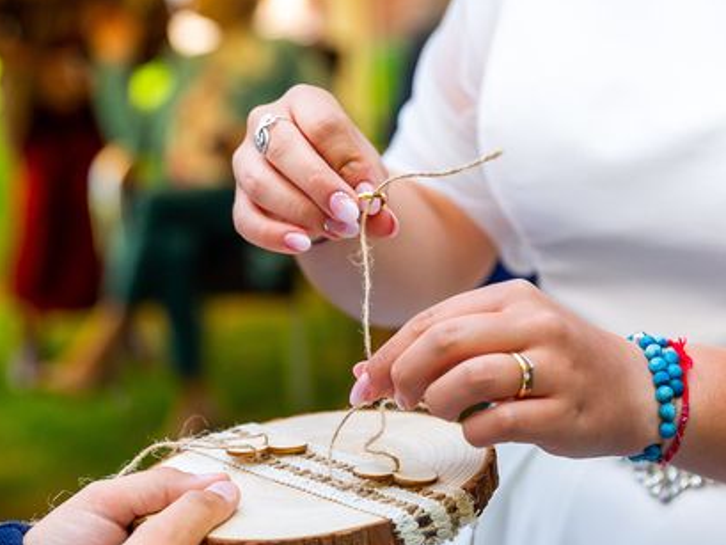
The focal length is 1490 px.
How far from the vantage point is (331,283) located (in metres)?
1.55

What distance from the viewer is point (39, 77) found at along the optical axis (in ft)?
20.5

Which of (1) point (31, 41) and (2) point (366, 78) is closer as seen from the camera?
(1) point (31, 41)

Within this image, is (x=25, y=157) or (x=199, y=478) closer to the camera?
(x=199, y=478)

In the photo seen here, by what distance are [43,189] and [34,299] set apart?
0.49 meters

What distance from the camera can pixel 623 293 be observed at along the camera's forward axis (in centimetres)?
144

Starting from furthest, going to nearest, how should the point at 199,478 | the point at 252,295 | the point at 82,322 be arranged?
the point at 82,322
the point at 252,295
the point at 199,478

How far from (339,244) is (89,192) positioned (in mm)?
5063

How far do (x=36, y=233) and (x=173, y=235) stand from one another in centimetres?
90

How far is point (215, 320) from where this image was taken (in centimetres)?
783

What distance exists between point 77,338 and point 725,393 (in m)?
6.55

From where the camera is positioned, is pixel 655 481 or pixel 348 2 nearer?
pixel 655 481

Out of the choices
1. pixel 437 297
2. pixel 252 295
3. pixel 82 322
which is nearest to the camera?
pixel 437 297

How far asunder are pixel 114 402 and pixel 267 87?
1610 mm

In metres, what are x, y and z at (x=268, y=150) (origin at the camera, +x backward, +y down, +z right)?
(-1.34, -0.11, -0.08)

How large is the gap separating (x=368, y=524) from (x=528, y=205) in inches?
18.0

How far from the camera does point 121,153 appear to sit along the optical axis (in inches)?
247

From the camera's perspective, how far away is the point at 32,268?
647cm

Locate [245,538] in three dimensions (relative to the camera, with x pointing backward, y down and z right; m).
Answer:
(-1.12, 0.20, -0.09)

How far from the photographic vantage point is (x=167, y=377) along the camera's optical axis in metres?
6.70

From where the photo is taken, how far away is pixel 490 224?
1637 mm

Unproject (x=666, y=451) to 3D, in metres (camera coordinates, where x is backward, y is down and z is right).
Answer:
(-1.15, 0.14, 0.24)

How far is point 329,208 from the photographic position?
1315 mm
